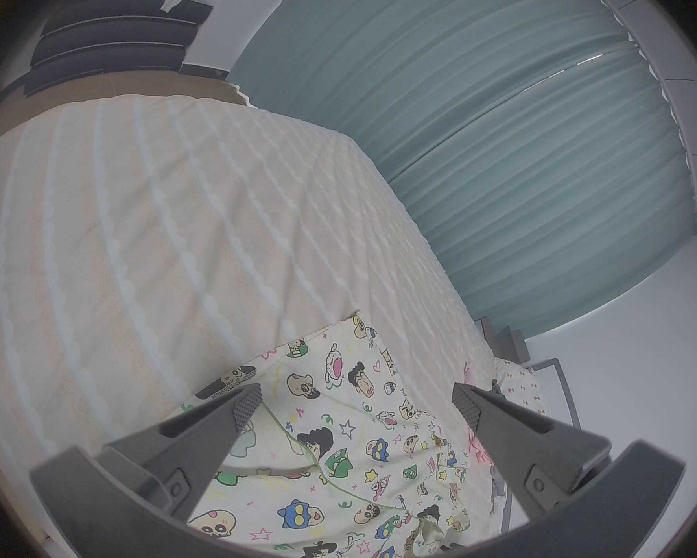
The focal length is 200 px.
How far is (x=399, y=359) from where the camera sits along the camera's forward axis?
16.45 inches

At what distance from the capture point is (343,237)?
18.55 inches

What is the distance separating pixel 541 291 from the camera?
1149mm

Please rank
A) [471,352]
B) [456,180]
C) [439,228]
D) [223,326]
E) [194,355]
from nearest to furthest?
[194,355] → [223,326] → [471,352] → [456,180] → [439,228]

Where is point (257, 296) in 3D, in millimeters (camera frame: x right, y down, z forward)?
(-119, 22, 255)

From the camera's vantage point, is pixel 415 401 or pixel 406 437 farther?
pixel 415 401

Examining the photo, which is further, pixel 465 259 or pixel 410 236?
pixel 465 259

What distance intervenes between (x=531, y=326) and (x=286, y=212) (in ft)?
6.540

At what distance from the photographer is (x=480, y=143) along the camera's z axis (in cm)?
89.6

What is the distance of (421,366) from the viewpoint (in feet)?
1.543

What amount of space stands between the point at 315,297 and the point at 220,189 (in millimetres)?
235

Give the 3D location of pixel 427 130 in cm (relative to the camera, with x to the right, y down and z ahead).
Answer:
(44.9, -86.1, 97.3)

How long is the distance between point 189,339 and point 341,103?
1.463 m

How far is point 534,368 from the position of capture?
3.556 feet

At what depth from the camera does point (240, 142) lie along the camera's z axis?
36.1 centimetres

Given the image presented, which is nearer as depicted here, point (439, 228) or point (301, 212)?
point (301, 212)

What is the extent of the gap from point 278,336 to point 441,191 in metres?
1.254

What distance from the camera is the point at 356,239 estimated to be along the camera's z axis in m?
0.509

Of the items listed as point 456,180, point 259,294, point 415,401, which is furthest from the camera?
point 456,180

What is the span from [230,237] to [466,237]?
4.401 ft

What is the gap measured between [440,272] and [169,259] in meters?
1.047

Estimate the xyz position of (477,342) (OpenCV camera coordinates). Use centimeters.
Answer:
(71.9, 35.3, 98.6)

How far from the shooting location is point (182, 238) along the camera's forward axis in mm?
209
